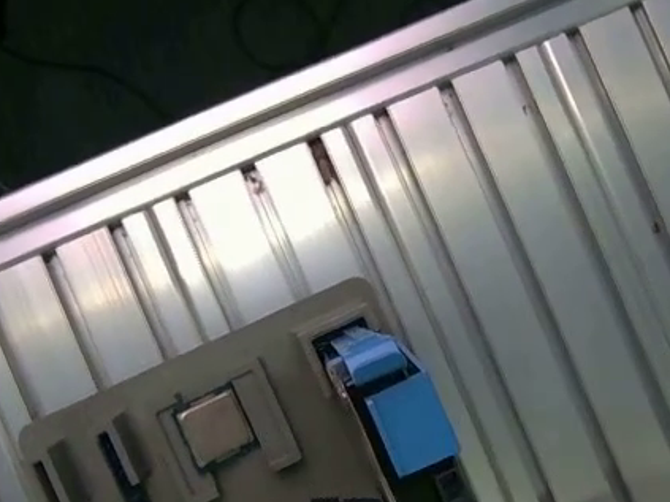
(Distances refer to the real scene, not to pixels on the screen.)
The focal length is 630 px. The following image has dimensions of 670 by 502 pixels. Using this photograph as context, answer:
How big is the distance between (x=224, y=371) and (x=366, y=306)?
0.273 ft

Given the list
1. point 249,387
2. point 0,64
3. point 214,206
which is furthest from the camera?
point 0,64

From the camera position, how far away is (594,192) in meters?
0.365

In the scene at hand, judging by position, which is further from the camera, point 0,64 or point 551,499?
point 0,64

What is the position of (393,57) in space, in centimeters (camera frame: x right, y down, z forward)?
(3.2, -10.8, 36.0)

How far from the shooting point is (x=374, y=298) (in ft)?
1.116

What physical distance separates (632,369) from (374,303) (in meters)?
0.152

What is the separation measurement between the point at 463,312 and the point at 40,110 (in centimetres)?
106.7

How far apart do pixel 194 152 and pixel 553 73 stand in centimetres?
21.0

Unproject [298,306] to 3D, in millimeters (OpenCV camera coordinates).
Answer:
(-20, 30, 338)

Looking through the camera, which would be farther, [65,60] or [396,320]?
[65,60]

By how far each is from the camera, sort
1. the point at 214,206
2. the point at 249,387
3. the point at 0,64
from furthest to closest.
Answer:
the point at 0,64
the point at 214,206
the point at 249,387

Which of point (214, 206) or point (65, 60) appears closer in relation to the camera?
point (214, 206)

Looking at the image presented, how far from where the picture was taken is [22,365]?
0.334 metres

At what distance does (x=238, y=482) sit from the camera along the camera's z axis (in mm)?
326

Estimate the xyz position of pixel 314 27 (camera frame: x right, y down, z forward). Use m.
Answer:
(-0.040, -0.423, 1.217)

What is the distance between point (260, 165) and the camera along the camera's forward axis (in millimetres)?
351

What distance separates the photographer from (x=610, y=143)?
1.207 ft

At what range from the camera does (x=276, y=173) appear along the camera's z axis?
35.2 centimetres

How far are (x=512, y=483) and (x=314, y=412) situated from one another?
4.66 inches

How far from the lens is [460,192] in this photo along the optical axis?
1.178ft

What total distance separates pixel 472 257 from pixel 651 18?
6.79 inches

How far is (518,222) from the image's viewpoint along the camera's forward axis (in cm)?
36.0
